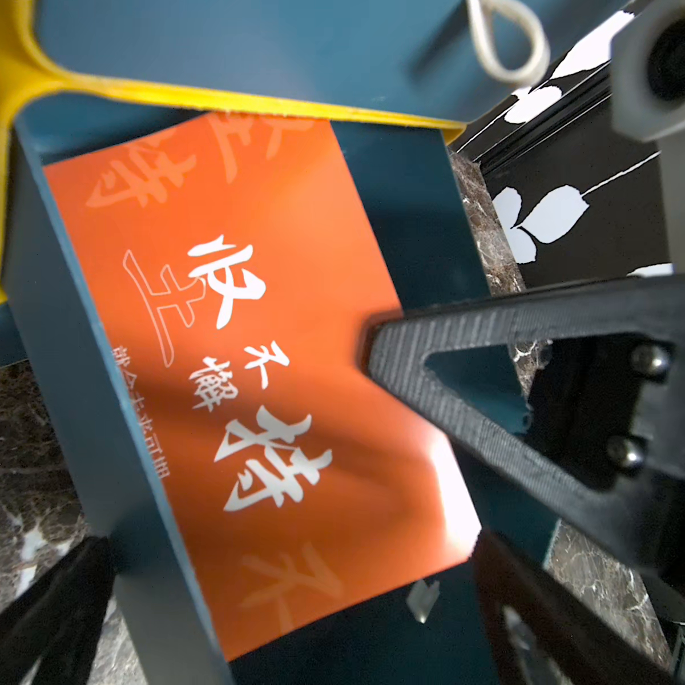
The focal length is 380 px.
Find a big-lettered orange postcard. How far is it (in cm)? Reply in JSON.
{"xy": [237, 279], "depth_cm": 10.3}
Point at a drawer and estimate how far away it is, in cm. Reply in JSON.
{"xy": [135, 507], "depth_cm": 7.5}
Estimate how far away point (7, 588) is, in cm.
14.6
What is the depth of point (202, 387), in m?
0.098
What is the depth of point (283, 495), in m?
0.097
